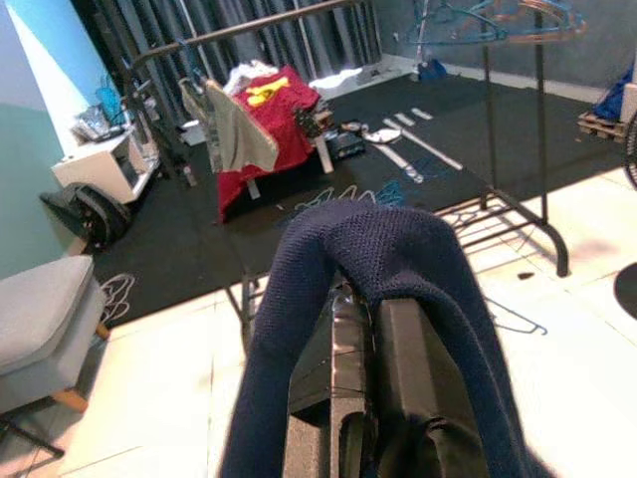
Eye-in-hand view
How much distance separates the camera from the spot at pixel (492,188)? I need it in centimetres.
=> 145.5
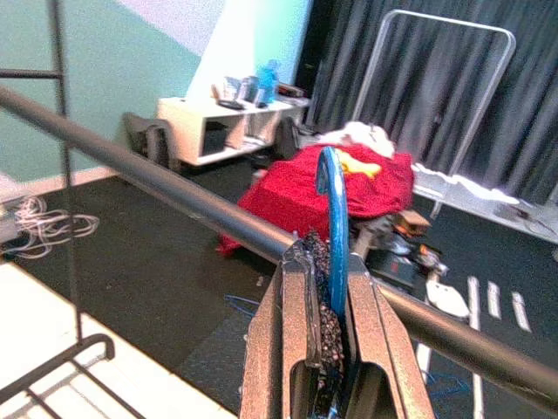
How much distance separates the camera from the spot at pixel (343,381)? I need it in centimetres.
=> 7.1
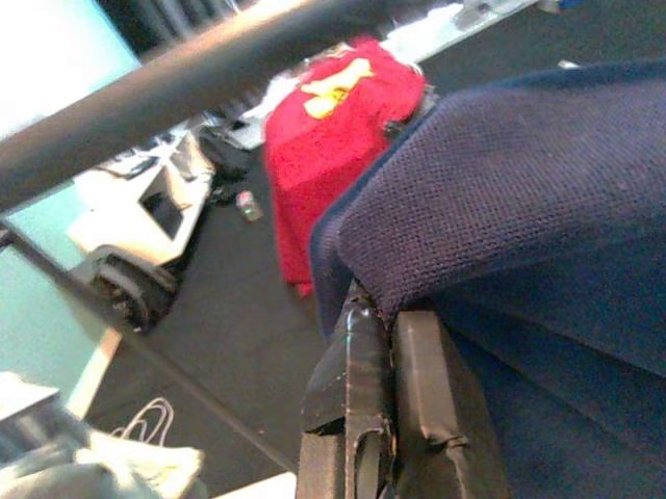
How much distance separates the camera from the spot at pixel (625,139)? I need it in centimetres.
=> 8.2
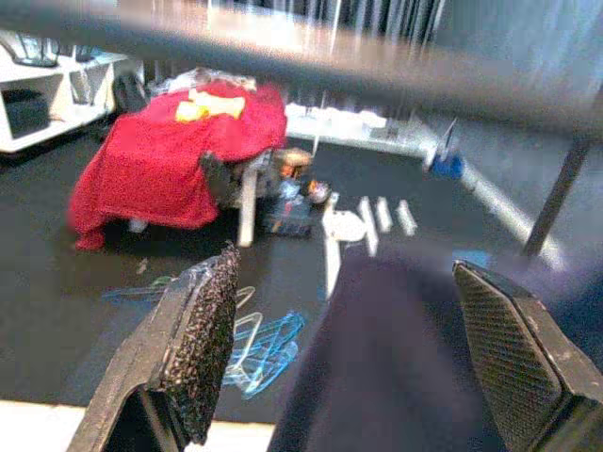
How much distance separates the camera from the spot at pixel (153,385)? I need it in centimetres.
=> 6.7
